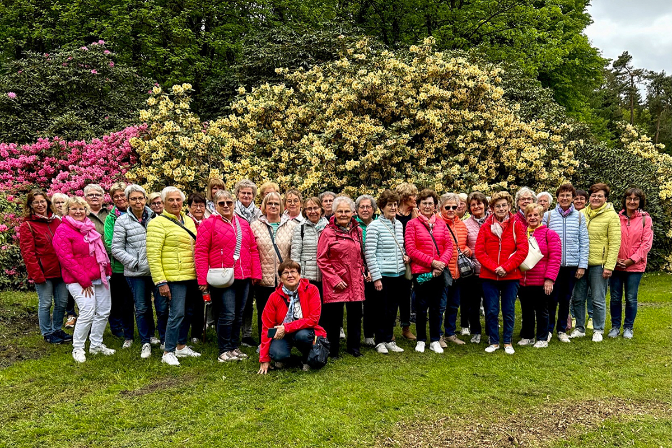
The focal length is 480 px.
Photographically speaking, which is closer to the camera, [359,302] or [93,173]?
[359,302]

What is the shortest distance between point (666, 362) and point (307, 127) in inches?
277

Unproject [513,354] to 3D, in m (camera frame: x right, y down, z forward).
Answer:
(2.05, 1.50, 5.50)

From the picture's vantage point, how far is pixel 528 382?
4680mm

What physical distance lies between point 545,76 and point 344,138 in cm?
1615

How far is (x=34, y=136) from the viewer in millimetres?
11188

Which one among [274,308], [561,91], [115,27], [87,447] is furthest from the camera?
[561,91]

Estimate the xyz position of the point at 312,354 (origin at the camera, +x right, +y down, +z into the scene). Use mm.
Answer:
(-242, 1327, 4875)

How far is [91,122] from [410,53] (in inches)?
328

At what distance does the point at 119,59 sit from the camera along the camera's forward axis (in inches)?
621

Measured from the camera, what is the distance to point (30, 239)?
5672mm

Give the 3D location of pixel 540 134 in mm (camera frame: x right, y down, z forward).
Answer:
(4325, -1887, 10109)

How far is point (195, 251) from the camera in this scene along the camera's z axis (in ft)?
16.5

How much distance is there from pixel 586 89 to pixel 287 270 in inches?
1078

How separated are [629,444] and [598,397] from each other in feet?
2.98

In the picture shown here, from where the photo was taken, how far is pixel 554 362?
5.29 metres

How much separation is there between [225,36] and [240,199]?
44.6ft

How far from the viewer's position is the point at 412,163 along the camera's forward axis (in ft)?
31.9

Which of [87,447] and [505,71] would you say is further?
[505,71]

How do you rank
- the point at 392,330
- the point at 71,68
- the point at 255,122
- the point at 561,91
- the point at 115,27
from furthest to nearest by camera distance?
the point at 561,91 → the point at 115,27 → the point at 71,68 → the point at 255,122 → the point at 392,330

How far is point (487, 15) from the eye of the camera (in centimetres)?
1666

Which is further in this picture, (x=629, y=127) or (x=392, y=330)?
(x=629, y=127)

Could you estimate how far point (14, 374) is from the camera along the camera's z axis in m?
4.93
